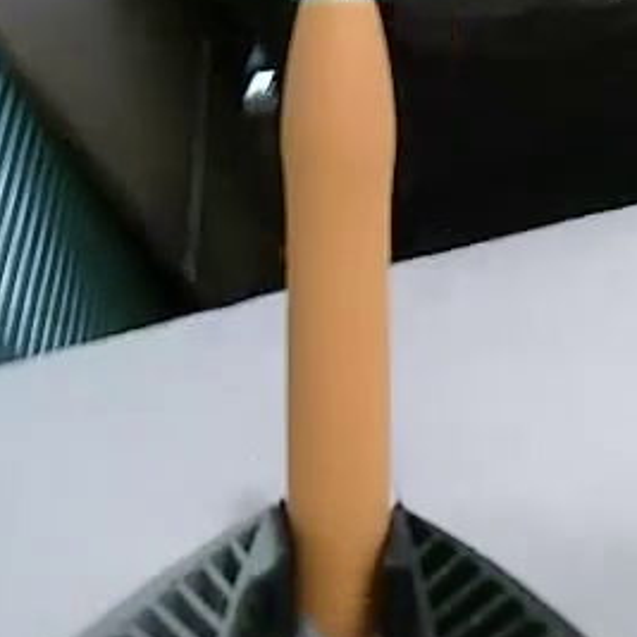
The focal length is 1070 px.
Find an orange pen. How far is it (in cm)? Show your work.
Position in the image: (339, 225)
Edges: (287, 427), (390, 429)
Span in the image = √((390 - 287)² + (429 - 427)²) = 103 px
Real span ≈ 1.2 cm
Depth = focal length × real span / span in the image = 1070 × 1.2 / 103 = 12.5 cm
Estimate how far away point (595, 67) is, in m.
0.74
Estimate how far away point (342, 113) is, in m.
0.12
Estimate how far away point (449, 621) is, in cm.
11.2
